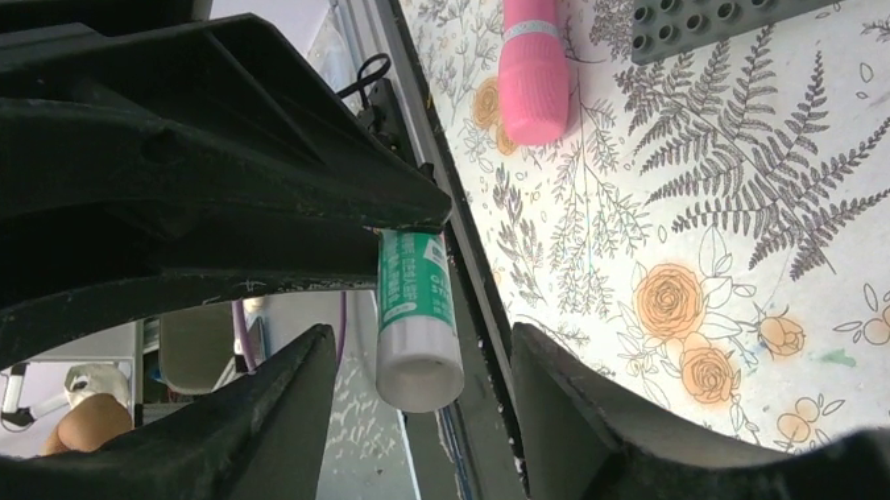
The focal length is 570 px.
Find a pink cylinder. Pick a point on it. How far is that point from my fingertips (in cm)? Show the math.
Where the fingertips would meet: at (422, 332), depth ~ 14.9 cm
Pink cylinder: at (530, 61), depth ~ 34.4 cm
Ahead = object depth - fingertip depth = 34.4 - 14.9 = 19.5 cm
Right of the fingertips ~ 6.4 cm
Down from the fingertips ~ -14.0 cm
Straight-line distance = sqrt(ahead**2 + right**2 + down**2) = sqrt(19.5**2 + 6.4**2 + (-14.0)**2) = 24.8 cm
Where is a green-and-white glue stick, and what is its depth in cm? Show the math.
Position in the image: (418, 374)
Edge pixels: (380, 321), (454, 321)
Apparent size = 454 - 380 = 74 px
True size ~ 1.7 cm
Distance from the camera = focal length * true size / apparent size = 570 * 1.7 / 74 = 13.1 cm
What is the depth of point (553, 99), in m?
0.340
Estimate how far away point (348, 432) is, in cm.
57.8
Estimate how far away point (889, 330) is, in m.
0.215
